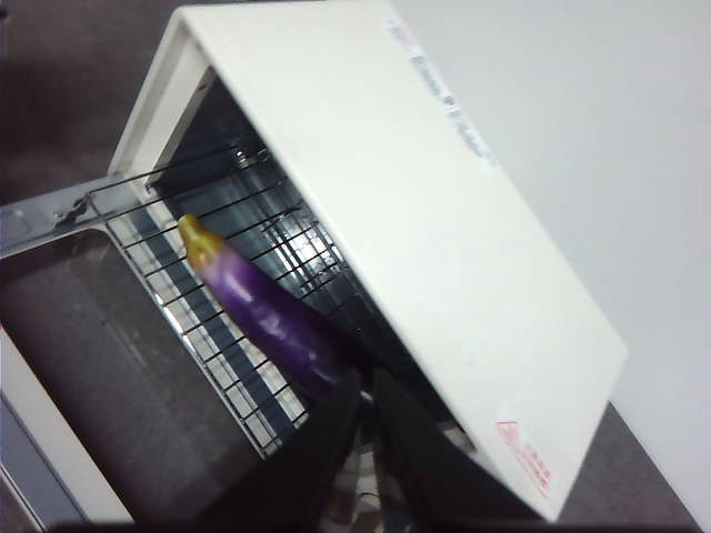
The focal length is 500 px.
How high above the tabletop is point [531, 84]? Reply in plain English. It's 167mm up.
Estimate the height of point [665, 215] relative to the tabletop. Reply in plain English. It's 203mm up.
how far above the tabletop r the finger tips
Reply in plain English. The drop is 295mm.
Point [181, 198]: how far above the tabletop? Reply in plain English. Its height is 31mm.
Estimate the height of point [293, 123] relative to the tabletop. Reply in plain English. Its height is 204mm.
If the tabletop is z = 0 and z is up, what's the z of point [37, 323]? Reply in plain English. It's 0mm up.
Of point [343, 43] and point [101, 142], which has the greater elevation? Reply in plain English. Point [343, 43] is higher.
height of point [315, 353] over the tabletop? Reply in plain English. It's 132mm up.
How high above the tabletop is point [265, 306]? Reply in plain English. It's 127mm up.
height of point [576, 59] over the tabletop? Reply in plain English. Its height is 223mm.
